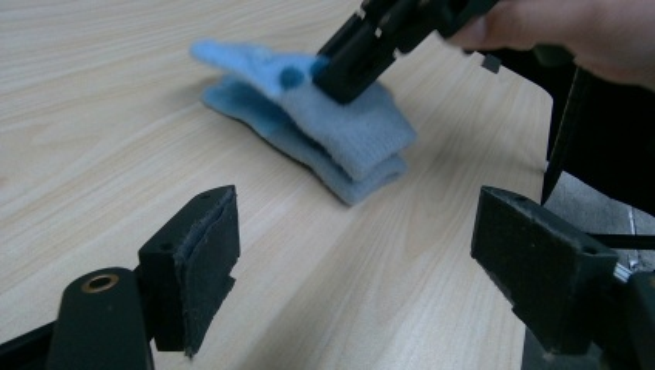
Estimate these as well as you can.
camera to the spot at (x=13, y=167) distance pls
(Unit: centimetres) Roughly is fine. 15
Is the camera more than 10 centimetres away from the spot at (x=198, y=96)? yes
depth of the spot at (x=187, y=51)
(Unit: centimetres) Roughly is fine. 24
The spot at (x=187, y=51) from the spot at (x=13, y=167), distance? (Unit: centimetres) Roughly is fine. 14
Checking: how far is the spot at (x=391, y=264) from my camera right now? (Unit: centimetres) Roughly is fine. 17
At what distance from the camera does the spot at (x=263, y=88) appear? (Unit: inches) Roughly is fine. 7
